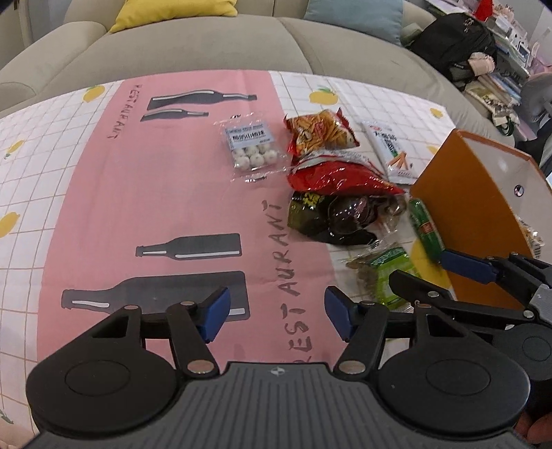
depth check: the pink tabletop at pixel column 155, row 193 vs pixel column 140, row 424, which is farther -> The pink tabletop at pixel column 155, row 193
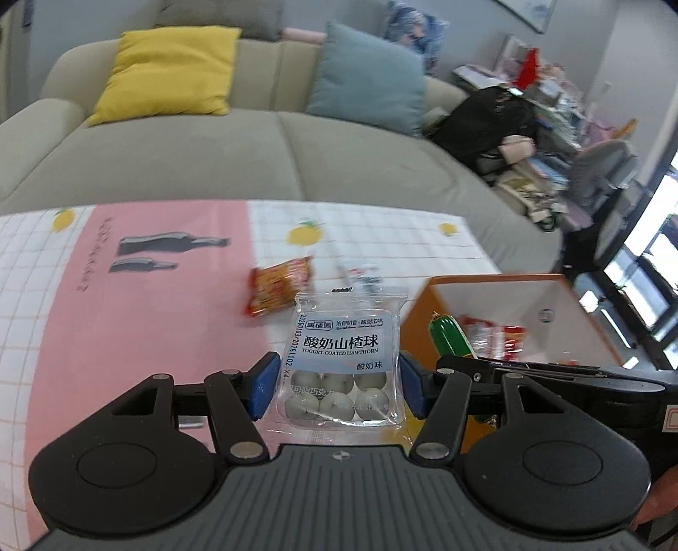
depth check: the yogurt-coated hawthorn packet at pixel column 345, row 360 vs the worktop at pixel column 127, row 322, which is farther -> The worktop
